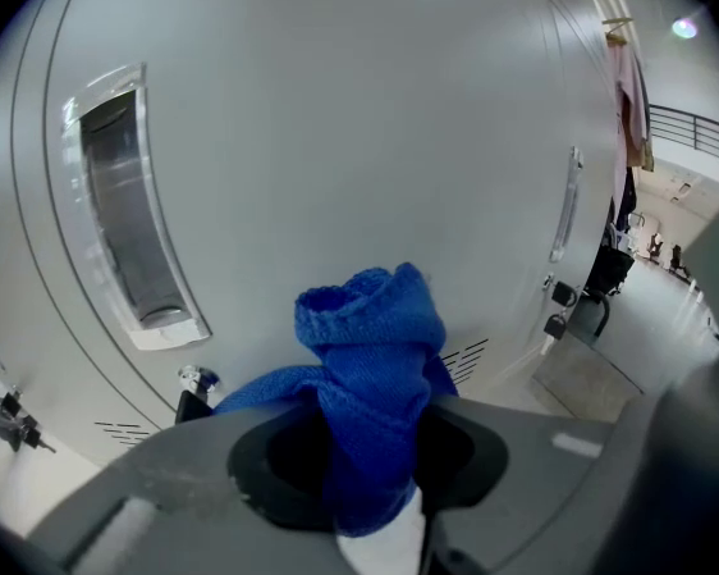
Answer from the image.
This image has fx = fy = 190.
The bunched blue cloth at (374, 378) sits 7.0 cm from the camera.
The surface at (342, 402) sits 6.7 cm from the camera.
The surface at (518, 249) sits 11.2 cm from the camera.
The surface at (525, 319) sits 17.2 cm from the camera.
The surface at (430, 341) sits 8.0 cm from the camera.
